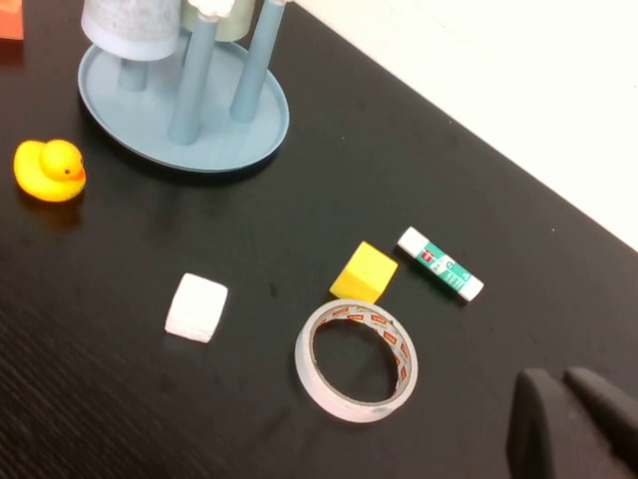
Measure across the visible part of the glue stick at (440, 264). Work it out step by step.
Actual size ≈ 8.3 cm
Edges: (404, 235), (477, 294)
Size in the image = √((477 − 404)² + (294 − 235)²) = 94 px
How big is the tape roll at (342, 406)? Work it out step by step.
Actual size ≈ 9.1 cm
Edges: (311, 316), (400, 405)
Size in the image = √((400 − 311)² + (405 − 316)²) = 126 px
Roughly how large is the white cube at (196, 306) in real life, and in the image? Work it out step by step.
Actual size ≈ 4.3 cm
Edges: (186, 337), (206, 279)
Size in the image = √((206 − 186)² + (337 − 279)²) = 61 px
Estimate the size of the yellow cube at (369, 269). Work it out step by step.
Actual size ≈ 4.4 cm
Edges: (351, 298), (381, 253)
Size in the image = √((381 − 351)² + (298 − 253)²) = 54 px
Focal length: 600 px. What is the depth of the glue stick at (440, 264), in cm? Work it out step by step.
Depth = focal length × actual size ÷ size in the image = 600 × 8.3 ÷ 94 = 53.0 cm
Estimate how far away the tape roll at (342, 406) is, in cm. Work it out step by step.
Depth = focal length × actual size ÷ size in the image = 600 × 9.1 ÷ 126 = 43.3 cm
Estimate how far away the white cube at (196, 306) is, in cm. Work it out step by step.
Depth = focal length × actual size ÷ size in the image = 600 × 4.3 ÷ 61 = 42.3 cm
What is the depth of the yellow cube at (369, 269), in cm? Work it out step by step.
Depth = focal length × actual size ÷ size in the image = 600 × 4.4 ÷ 54 = 48.9 cm
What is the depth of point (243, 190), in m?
0.532
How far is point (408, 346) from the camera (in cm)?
47.0
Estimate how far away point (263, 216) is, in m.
0.523
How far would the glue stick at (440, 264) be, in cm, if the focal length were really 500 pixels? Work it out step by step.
Depth = focal length × actual size ÷ size in the image = 500 × 8.3 ÷ 94 = 44.1 cm
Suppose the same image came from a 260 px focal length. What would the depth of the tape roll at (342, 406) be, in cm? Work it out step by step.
Depth = focal length × actual size ÷ size in the image = 260 × 9.1 ÷ 126 = 18.8 cm
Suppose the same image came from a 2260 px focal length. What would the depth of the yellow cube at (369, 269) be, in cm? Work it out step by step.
Depth = focal length × actual size ÷ size in the image = 2260 × 4.4 ÷ 54 = 184.1 cm
